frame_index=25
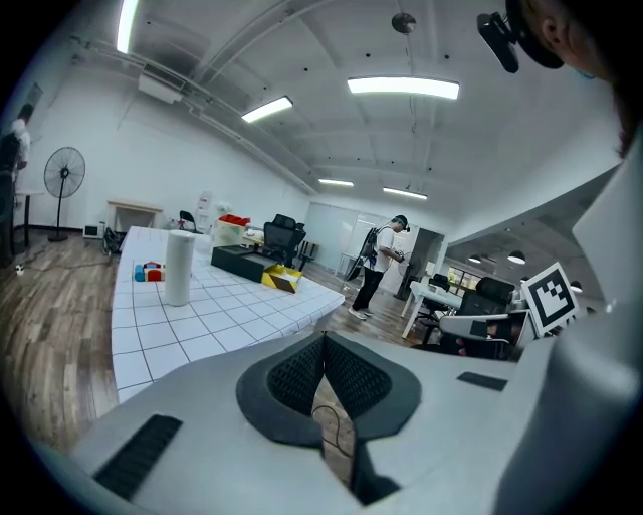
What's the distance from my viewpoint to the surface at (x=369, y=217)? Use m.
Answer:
Relative to the camera, the surface at (x=369, y=217) sits at a depth of 5.16 m.
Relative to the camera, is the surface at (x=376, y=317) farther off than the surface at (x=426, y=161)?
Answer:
No.
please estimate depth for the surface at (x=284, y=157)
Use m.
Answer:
Judging by eye, the surface at (x=284, y=157) is 4.20 m from the camera.
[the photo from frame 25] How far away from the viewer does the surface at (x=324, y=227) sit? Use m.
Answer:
The surface at (x=324, y=227) has a depth from the camera of 5.84 m.
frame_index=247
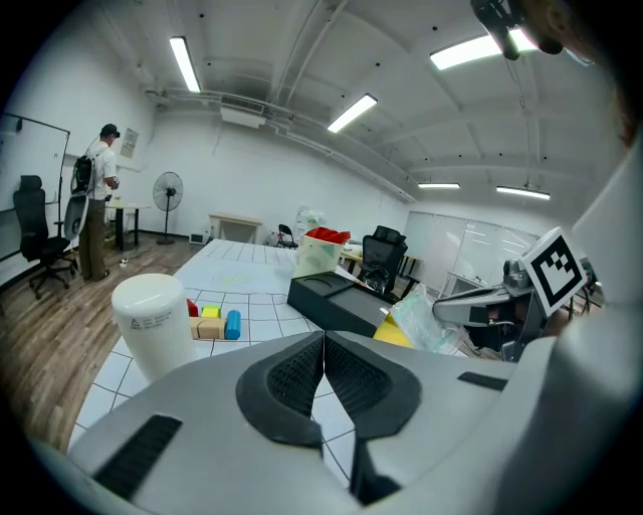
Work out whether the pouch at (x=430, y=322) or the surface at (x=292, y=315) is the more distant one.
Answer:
As for the pouch at (x=430, y=322) and the surface at (x=292, y=315), the farther away is the surface at (x=292, y=315).
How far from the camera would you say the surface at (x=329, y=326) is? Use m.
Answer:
The distance from the camera to the surface at (x=329, y=326) is 0.34 m.
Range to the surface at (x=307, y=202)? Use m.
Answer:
The z-distance from the camera to the surface at (x=307, y=202) is 3.78 m.
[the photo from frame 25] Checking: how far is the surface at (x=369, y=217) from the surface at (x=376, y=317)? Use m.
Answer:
The actual distance between the surface at (x=369, y=217) and the surface at (x=376, y=317) is close to 3.75 m.
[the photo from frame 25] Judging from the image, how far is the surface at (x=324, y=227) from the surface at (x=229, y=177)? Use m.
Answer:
The vector from the surface at (x=324, y=227) to the surface at (x=229, y=177) has a length of 3.65 m.
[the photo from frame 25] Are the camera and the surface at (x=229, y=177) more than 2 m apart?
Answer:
Yes.
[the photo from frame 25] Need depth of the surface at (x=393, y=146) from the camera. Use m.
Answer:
The surface at (x=393, y=146) sits 3.15 m from the camera.
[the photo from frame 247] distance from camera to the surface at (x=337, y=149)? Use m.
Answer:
The camera is separated from the surface at (x=337, y=149) by 3.38 m.
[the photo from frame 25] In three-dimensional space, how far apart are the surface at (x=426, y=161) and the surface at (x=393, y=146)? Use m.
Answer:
Taking depth into account, the surface at (x=426, y=161) and the surface at (x=393, y=146) are 0.96 m apart.
